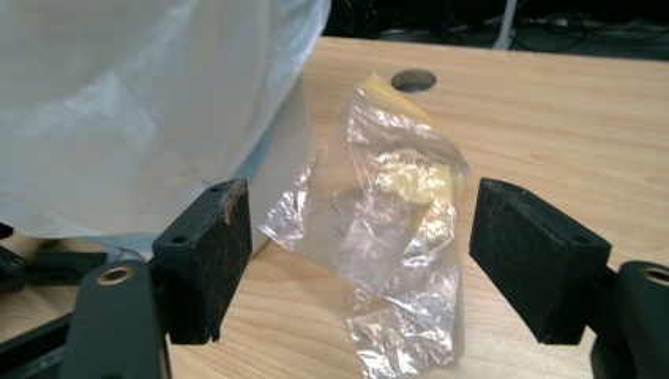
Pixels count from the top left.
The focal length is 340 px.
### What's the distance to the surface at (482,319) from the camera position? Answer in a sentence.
The camera is 20.0 centimetres from the surface at (482,319).

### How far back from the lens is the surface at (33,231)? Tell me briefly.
Looks like 16.7 centimetres.

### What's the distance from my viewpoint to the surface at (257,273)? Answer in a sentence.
Its depth is about 24.3 centimetres.

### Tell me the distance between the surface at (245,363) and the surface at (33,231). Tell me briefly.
Roughly 13.1 centimetres.

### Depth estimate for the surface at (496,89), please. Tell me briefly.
Maybe 34.7 centimetres.

